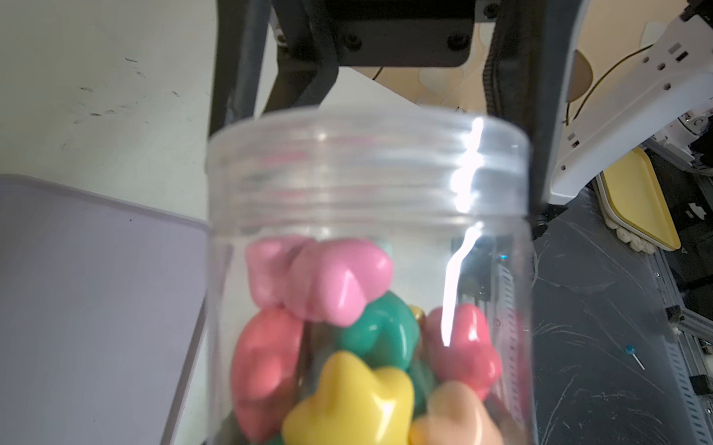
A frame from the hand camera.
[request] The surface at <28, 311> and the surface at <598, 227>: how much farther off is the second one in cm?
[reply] About 40.7 cm.
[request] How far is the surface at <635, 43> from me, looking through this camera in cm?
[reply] About 55.1 cm.
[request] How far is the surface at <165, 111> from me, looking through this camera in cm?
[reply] About 43.1 cm.
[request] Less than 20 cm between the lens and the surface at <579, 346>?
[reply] No.
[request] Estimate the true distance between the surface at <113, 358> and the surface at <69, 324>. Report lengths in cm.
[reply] About 4.4 cm.
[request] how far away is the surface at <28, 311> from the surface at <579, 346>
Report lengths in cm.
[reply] About 66.2 cm.
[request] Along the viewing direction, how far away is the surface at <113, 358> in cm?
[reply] About 29.2 cm.
